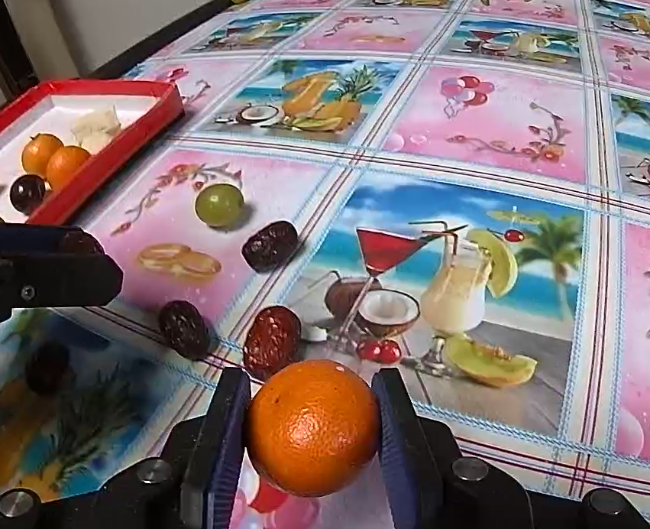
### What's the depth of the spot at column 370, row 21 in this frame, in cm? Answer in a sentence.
The spot at column 370, row 21 has a depth from the camera of 45.9 cm.

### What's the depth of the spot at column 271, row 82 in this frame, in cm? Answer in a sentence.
The spot at column 271, row 82 has a depth from the camera of 37.5 cm.

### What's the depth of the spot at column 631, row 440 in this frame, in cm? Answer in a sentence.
The spot at column 631, row 440 has a depth from the camera of 13.6 cm.

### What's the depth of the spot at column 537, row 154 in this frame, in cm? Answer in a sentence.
The spot at column 537, row 154 has a depth from the camera of 25.6 cm.

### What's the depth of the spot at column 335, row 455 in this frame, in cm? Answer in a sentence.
The spot at column 335, row 455 has a depth from the camera of 9.7 cm.

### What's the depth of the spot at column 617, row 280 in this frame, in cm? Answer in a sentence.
The spot at column 617, row 280 has a depth from the camera of 18.6 cm.

